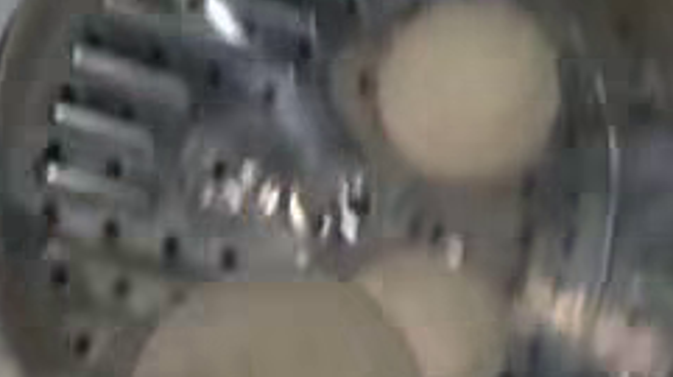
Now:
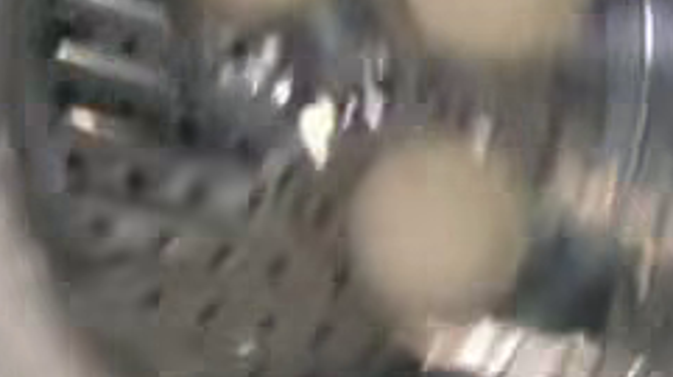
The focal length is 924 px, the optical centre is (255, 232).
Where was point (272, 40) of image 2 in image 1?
[251, 162]
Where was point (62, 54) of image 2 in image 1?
[51, 177]
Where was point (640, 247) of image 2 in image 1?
[615, 353]
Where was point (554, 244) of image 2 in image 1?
[531, 355]
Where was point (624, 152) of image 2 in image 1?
[595, 264]
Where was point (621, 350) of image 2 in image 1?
out of view
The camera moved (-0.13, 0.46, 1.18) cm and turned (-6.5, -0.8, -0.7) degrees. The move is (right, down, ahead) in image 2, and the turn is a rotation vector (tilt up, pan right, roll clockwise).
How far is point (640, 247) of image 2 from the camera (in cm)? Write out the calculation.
In image 1: (615, 353)
Lens distortion: small
Corrected for the turn = (615, 353) rotated by (6.5, 0.8, 0.7) degrees = (626, 252)
Parallax in x = 626 - 640 = -14 px
Pixels from centre = 626 - 255 = 371 px
Depth = (focal length * move right - pixels from centre * move ahead) / parallax = (924 * (-0.13) - 371 * 1.18) / (-14) = (-120.12 - 437.78) / (-14) = -557.9 / (-14) = 39.9 cm
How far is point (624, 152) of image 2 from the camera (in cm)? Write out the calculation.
In image 1: (595, 264)
Lens distortion: small
Corrected for the turn = (595, 264) rotated by (6.5, 0.8, 0.7) degrees = (611, 163)
Parallax in x = 611 - 624 = -13 px
Pixels from centre = 611 - 255 = 356 px
Depth = (focal length * move right - pixels from centre * move ahead) / parallax = (924 * (-0.13) - 356 * 1.18) / (-13) = (-120.12 - 420.08) / (-13) = -540.2 / (-13) = 41.6 cm
